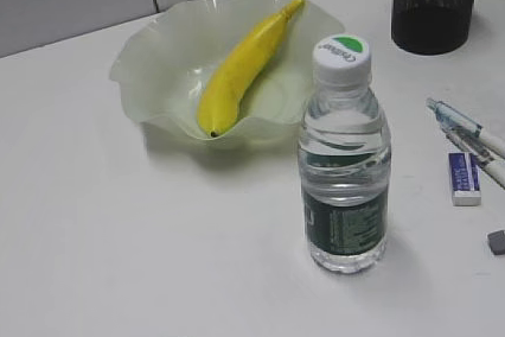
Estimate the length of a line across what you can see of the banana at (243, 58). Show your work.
Actual size ~ 3.2 cm
Edges: (231, 52), (261, 69)
Size in pixels = sqrt((261 - 231)**2 + (69 - 52)**2) = 34 px
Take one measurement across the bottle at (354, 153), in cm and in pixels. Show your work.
Actual size ~ 5.5 cm
Edges: (299, 153), (390, 153)
Size in pixels = 390 - 299 = 91 px
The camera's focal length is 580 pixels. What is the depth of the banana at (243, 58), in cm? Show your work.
Depth = focal length * actual size / size in pixels = 580 * 3.2 / 34 = 54.6 cm
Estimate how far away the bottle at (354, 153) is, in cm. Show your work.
Depth = focal length * actual size / size in pixels = 580 * 5.5 / 91 = 35.1 cm
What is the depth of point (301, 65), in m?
0.566
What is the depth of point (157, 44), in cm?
56.2
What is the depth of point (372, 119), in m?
0.333
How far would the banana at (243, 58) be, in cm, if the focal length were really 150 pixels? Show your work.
Depth = focal length * actual size / size in pixels = 150 * 3.2 / 34 = 14.1 cm
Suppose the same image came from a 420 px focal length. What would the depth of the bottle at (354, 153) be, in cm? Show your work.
Depth = focal length * actual size / size in pixels = 420 * 5.5 / 91 = 25.4 cm
